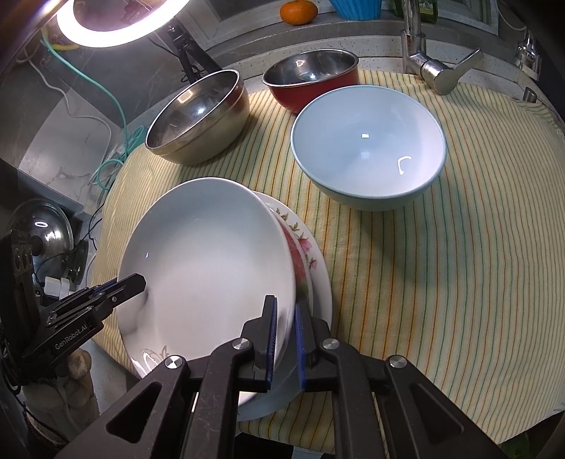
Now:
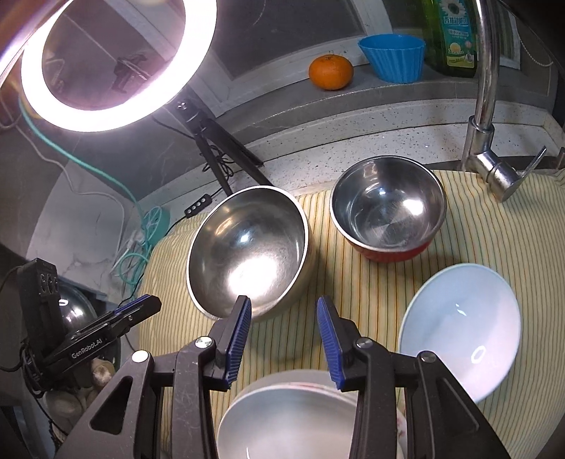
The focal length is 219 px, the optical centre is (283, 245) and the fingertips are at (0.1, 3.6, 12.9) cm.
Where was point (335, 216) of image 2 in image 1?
[267, 81]
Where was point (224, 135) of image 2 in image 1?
[203, 54]
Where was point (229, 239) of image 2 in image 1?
[189, 111]
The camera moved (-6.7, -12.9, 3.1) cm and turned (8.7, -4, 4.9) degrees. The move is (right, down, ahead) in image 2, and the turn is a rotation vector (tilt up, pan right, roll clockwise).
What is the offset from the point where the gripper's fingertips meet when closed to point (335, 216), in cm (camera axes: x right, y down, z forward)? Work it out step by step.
In image 1: (267, 81)
Lens distortion: too large to triangulate
Estimated depth ≈ 19.1 cm
Right of the camera ≈ 4.7 cm
Down from the camera ≈ -2.6 cm
Offset = (right, down, depth) - fingertips = (4.7, -2.6, 19.1) - (0.1, 3.6, 12.9) = (4.6, -6.2, 6.2) cm
Is that point where the fingertips would close? no
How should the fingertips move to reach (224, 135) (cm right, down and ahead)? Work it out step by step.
In image 1: (203, 54)
Lens distortion: too large to triangulate
Estimated depth ≈ 27.6 cm
Right of the camera ≈ -8.5 cm
Down from the camera ≈ -15.8 cm
Offset = (right, down, depth) - fingertips = (-8.5, -15.8, 27.6) - (0.1, 3.6, 12.9) = (-8.6, -19.4, 14.7) cm
Is that point where the fingertips would close? no
